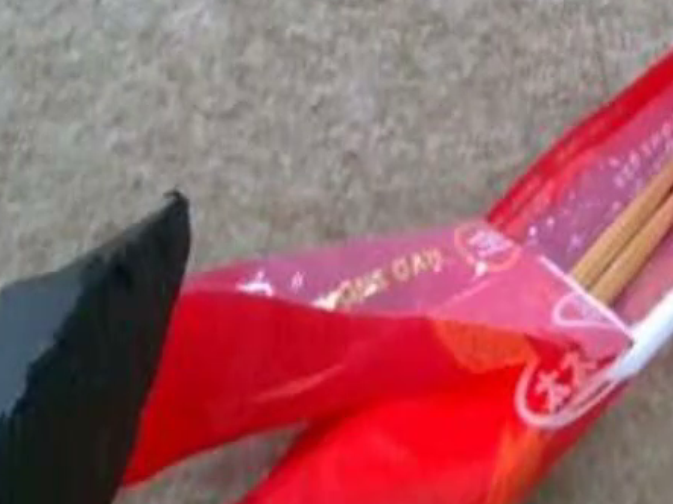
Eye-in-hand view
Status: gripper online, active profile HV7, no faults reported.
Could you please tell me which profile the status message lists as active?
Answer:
The active profile is HV7.
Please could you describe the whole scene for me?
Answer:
A crumpled red wrapper with clear parts and printed lettering extends across the lower and right parts of the view, over a speckled beige-grey surface. Thin light-brown sticks, which look like wooden chopsticks, can be seen at the right. A black, shiny gripper tip comes in from the left, next to the wrapper.
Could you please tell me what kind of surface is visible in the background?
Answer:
A beige-grey, carpet-like surface
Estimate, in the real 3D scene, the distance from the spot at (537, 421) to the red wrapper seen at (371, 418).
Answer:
Roughly 1.4 inches.
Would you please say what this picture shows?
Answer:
The picture shows a red and clear plastic wrapper with thin wooden sticks visible at the right, and a dark gripper tip at the left.
